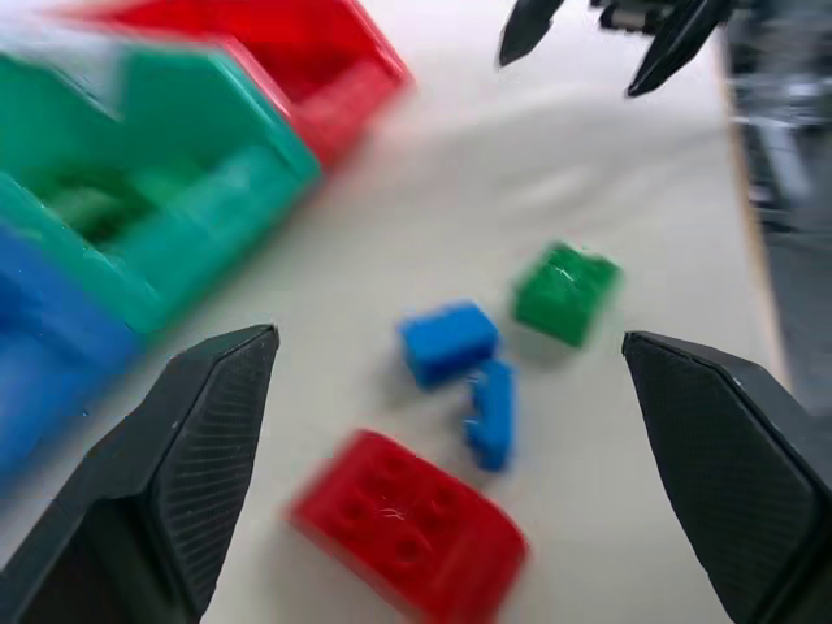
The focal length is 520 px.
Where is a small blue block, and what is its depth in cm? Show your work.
Location: (489, 434)
Opposite edges: (476, 415), (512, 415)
Span in the image = 512 - 476 = 36 px
True span ~ 1.1 cm
Depth = focal length * true span / span in the image = 520 * 1.1 / 36 = 15.9 cm
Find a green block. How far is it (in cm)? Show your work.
Location: (562, 293)
Opposite edges: (527, 273), (599, 309)
Span in the image = sqrt((599 - 527)**2 + (309 - 273)**2) = 80 px
True span ~ 3.0 cm
Depth = focal length * true span / span in the image = 520 * 3.0 / 80 = 19.5 cm
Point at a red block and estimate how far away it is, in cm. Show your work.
Location: (437, 549)
Opposite edges: (326, 468), (502, 597)
Span in the image = sqrt((502 - 326)**2 + (597 - 468)**2) = 218 px
True span ~ 5.6 cm
Depth = focal length * true span / span in the image = 520 * 5.6 / 218 = 13.4 cm
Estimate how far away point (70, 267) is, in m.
0.158
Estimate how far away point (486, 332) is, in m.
0.185
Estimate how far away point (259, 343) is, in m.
0.091
